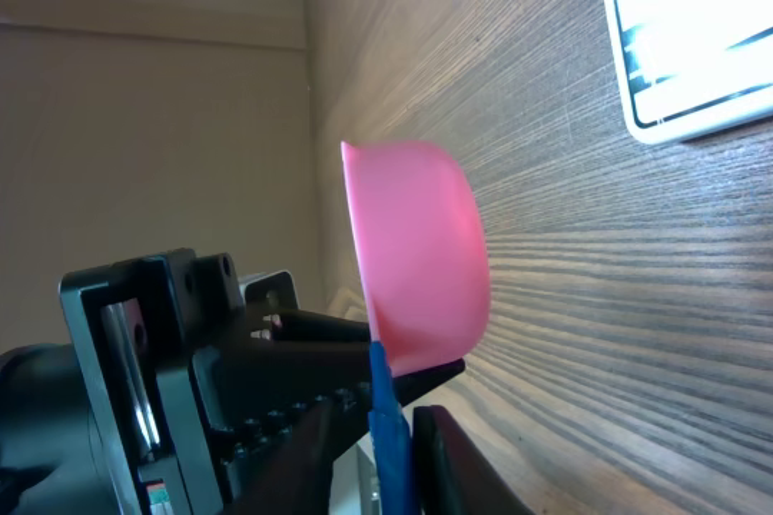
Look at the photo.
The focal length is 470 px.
To pick up the pink scoop, how wide is it across?
=> 3.6 centimetres.
how long is the thing, the pink scoop
=> 6.6 centimetres.
Tell me how far into the scene the pink scoop sits, measured from the camera.
=> 12.5 centimetres.
The scale located at 725,62 to the pink scoop located at 417,223, how far?
=> 11.5 centimetres.
Estimate the camera's range to the scale.
=> 14.6 centimetres.
